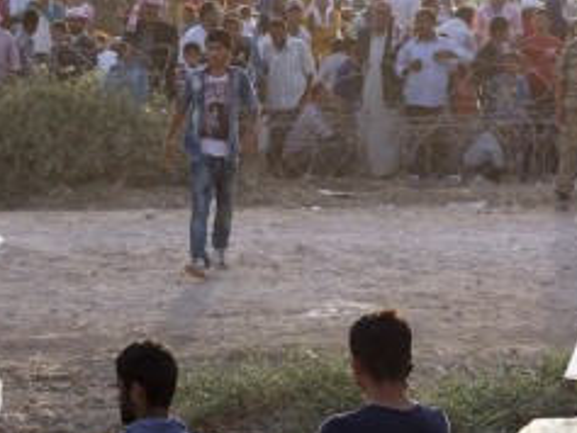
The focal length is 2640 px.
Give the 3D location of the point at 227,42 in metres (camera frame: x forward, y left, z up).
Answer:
(14.16, 0.33, 0.94)

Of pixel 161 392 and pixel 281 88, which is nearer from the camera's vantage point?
pixel 161 392

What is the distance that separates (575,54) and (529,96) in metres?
2.20

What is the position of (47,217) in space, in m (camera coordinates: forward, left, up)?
(16.34, 1.50, -0.01)

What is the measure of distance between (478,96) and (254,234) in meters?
3.11

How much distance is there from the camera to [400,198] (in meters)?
17.2

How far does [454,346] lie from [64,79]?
18.9 ft

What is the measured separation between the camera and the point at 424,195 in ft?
56.5

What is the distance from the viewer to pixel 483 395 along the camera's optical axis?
11.6 m

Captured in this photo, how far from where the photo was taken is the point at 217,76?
14202mm

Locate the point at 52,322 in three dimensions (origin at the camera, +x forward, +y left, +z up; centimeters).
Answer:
(1356, 122, -55)

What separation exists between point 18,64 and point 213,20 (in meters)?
1.40

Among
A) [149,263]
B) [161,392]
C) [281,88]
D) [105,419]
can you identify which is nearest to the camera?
[161,392]

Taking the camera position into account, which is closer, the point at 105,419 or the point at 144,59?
the point at 105,419

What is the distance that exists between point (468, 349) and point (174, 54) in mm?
6287

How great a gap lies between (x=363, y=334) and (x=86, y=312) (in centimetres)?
716

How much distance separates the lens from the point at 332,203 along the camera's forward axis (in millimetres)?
16991

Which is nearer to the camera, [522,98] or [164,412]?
[164,412]

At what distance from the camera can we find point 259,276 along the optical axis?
1462 centimetres

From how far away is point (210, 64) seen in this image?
1423 cm

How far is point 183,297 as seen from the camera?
14.1 meters

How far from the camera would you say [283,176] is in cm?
1784

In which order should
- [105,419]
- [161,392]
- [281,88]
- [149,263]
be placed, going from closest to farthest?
1. [161,392]
2. [105,419]
3. [149,263]
4. [281,88]
